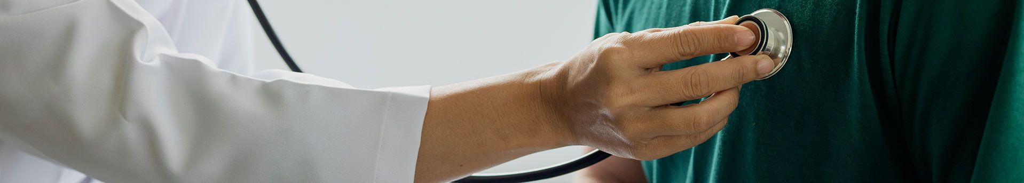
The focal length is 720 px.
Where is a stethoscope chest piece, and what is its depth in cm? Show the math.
Location: (768, 37)
Edges: (758, 10), (780, 69)
Size in the image = √((780 - 758)² + (69 - 10)²) = 63 px
Physical size ≈ 4.4 cm
Distance from the camera = focal length · physical size / size in the image = 720 · 4.4 / 63 = 50.3 cm
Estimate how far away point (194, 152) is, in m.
0.520
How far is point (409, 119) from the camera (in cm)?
54.3
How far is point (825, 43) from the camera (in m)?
0.513
